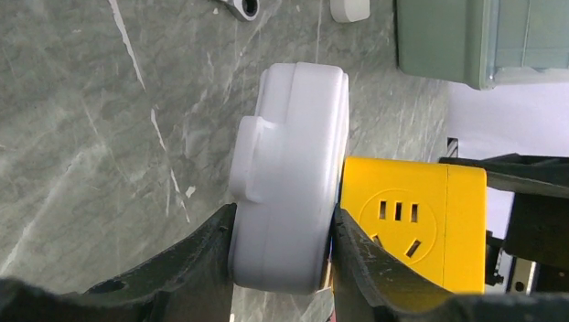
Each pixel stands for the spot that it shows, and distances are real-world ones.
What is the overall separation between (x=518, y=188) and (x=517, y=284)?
0.239ft

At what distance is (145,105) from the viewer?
0.236 m

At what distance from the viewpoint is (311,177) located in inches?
4.85

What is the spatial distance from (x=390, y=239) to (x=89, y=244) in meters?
0.164

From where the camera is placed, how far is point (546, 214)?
211 millimetres

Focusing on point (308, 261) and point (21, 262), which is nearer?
point (308, 261)

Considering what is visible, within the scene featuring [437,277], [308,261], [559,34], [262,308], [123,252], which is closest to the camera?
[308,261]

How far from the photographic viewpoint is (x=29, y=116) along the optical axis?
0.189 meters

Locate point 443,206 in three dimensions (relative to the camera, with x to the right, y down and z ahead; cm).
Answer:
(6.4, 1.8, 15.5)

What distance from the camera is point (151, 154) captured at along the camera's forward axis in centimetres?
24.4

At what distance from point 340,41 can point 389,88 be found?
0.138 m

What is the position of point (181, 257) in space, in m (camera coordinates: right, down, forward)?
(-0.024, 0.023, 0.095)

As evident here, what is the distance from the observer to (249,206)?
12.3 centimetres

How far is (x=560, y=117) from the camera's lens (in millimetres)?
680

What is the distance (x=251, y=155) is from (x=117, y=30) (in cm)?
13.9

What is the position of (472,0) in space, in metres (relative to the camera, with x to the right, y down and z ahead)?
(0.199, -0.170, 0.410)

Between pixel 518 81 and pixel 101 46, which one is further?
pixel 518 81

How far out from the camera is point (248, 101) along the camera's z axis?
0.998 ft

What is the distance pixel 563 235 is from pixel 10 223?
0.279 meters

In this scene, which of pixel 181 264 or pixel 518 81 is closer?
pixel 181 264

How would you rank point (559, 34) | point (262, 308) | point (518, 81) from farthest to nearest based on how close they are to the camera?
point (518, 81) → point (559, 34) → point (262, 308)

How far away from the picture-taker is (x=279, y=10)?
0.316 m

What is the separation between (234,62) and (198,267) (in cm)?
21.9
